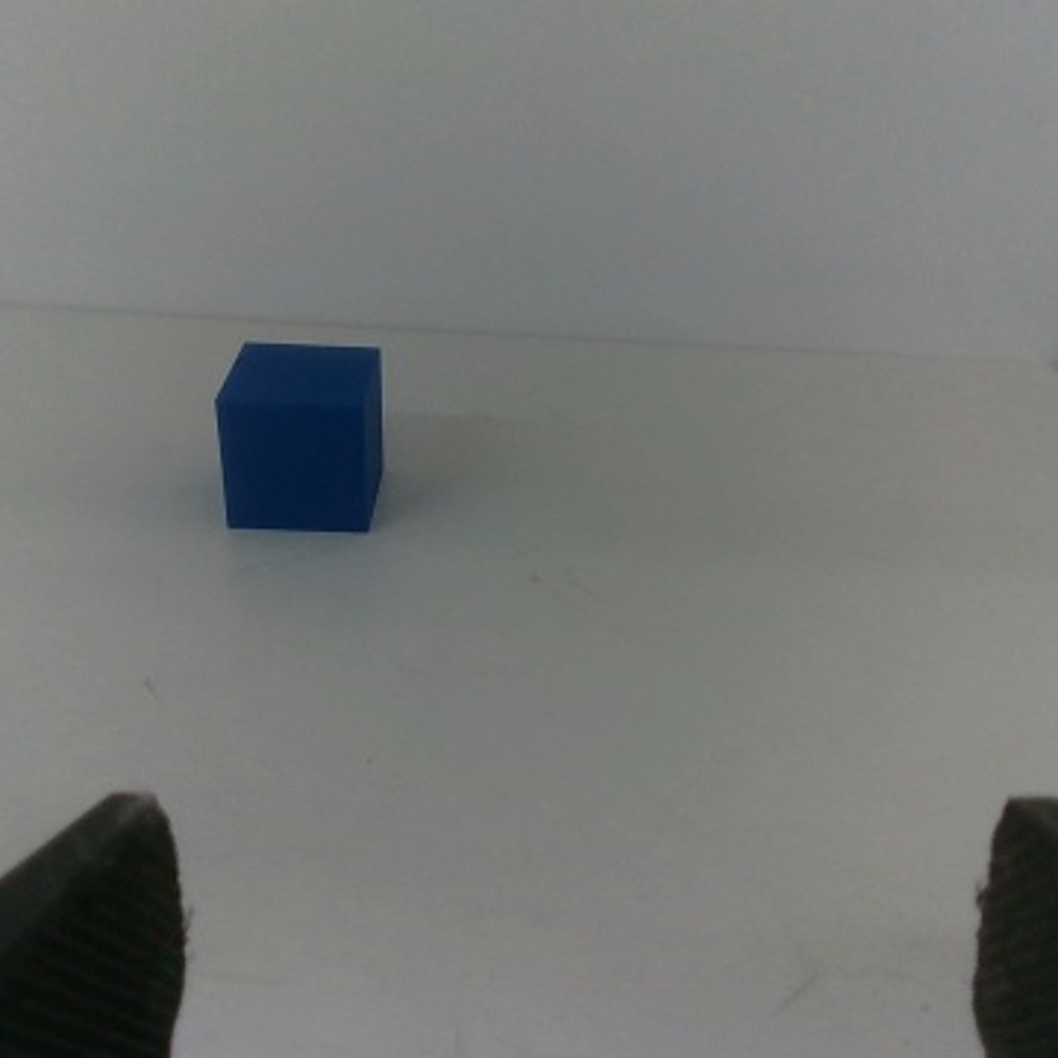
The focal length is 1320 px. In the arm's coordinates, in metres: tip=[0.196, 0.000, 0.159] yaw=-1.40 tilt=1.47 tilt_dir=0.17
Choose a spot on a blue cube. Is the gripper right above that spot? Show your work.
Blue cube: pixel (298, 398)
Where the gripper would land: below the image
Offset right in the image: about -0.080 m
Offset up in the image: about 0.328 m
Image right, in the arm's axes = (cos(yaw), sin(yaw)) = (cos(-1.40), sin(-1.40)) = (0.170, -0.985)
Image up, in the arm's axes = (-sin(yaw), cos(yaw)) = (0.985, 0.170)
Move = offset right * image right + offset up * image up = -0.080 * (0.170, -0.985) + 0.328 * (0.985, 0.170) = (0.309, 0.135) m
Goal = tip + move = (0.196, 0.000) + (0.309, 0.135) = (0.505, 0.135) m
Length of the move = sqrt(0.309^2 + 0.135^2) = 0.337 m
Lined up (within 0.02 m)? 0.337 >= 0.02, so no
